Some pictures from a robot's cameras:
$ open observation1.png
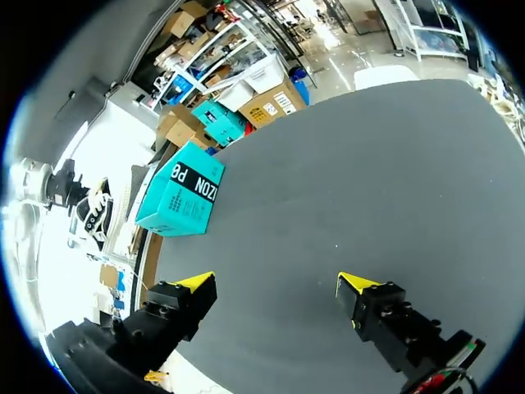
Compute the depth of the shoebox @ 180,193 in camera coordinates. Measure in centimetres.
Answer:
It's roughly 37.9 centimeters from the lens.
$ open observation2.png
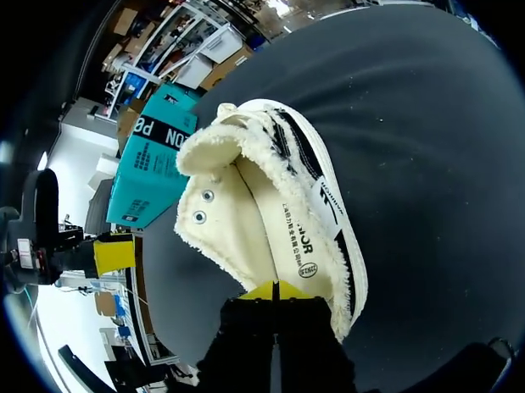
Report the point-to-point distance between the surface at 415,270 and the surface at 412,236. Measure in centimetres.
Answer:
~2.8 centimeters
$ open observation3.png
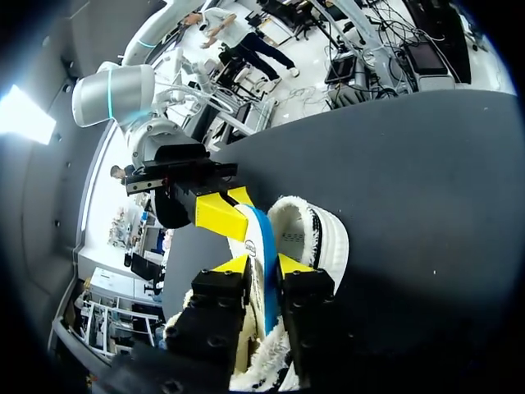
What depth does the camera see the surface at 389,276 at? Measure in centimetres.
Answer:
9.7 centimeters from the camera.
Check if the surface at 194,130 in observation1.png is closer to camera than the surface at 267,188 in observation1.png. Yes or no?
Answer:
no
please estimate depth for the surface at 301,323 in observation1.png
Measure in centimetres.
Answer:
Roughly 20.5 centimeters.
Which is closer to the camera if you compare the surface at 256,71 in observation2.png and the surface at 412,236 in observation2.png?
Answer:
the surface at 412,236 in observation2.png
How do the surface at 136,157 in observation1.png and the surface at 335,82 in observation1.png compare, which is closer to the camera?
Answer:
The surface at 335,82 in observation1.png is nearer the lens.
